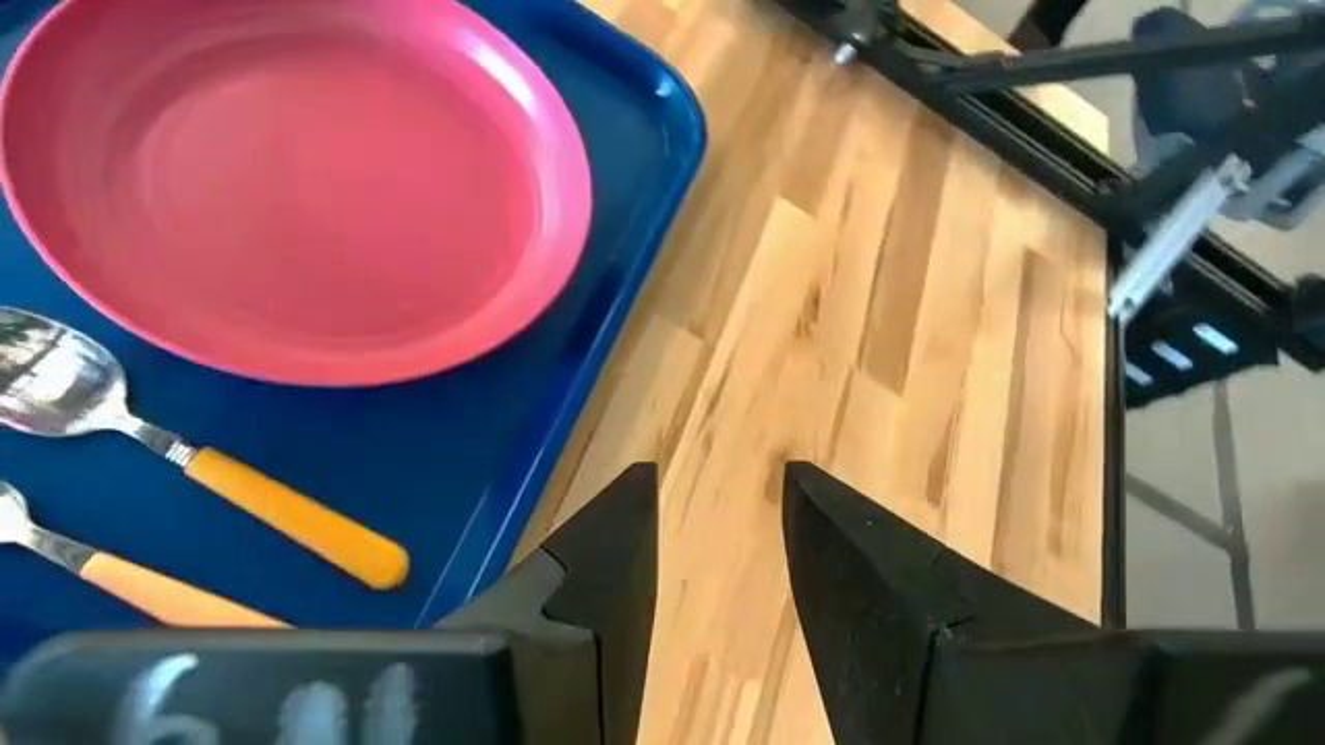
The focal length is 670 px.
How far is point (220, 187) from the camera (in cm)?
32.0
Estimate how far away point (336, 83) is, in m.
0.366
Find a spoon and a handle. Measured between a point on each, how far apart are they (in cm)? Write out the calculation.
Spoon: at (63, 375), depth ≈ 26.1 cm
Handle: at (334, 537), depth ≈ 28.4 cm
Offset in the image plane ≈ 11.8 cm
Depth offset = 28.4 − 26.1 = 2.3 cm
Distance = √(offset in the image plane² + depth offset²) = √(11.8² + 2.3²) = 12.0 cm
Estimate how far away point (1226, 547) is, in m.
2.037
